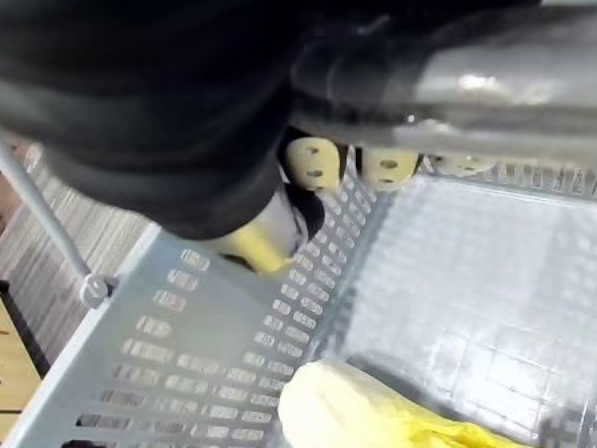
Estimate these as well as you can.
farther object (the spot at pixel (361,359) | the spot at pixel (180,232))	the spot at pixel (361,359)
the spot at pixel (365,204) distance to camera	35.9 centimeters
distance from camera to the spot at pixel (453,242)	33.5 centimeters
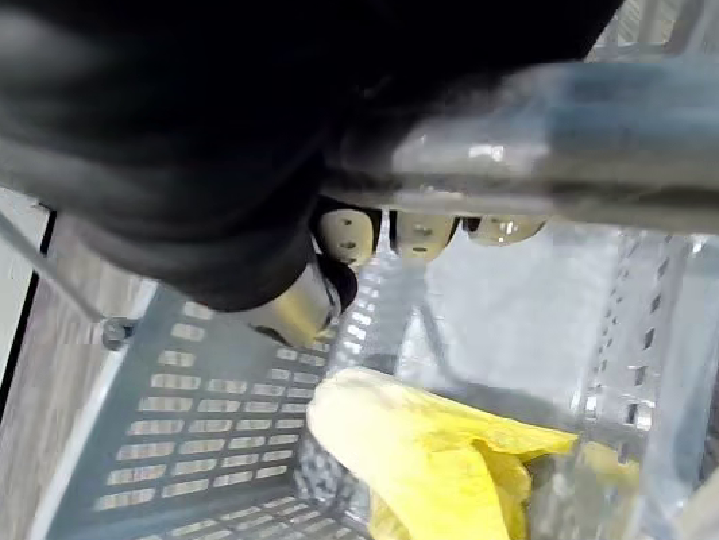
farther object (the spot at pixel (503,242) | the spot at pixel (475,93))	the spot at pixel (503,242)
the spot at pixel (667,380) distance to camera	13.2 centimeters
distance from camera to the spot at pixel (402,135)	6.4 centimeters
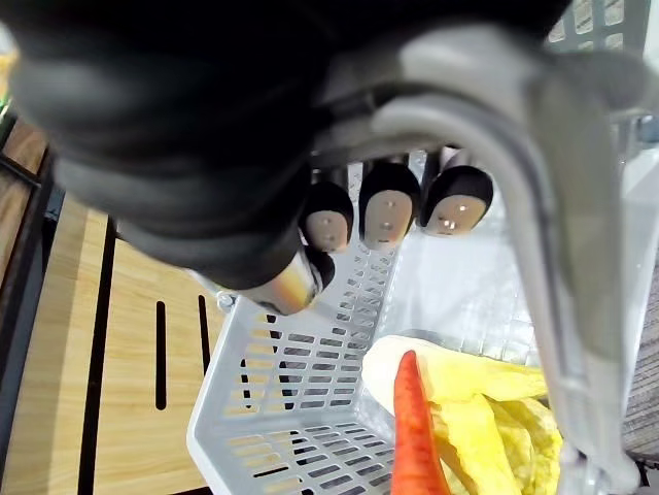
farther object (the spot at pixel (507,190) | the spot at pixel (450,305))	the spot at pixel (450,305)
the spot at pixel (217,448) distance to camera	25.5 centimeters
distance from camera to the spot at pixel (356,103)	6.3 centimeters
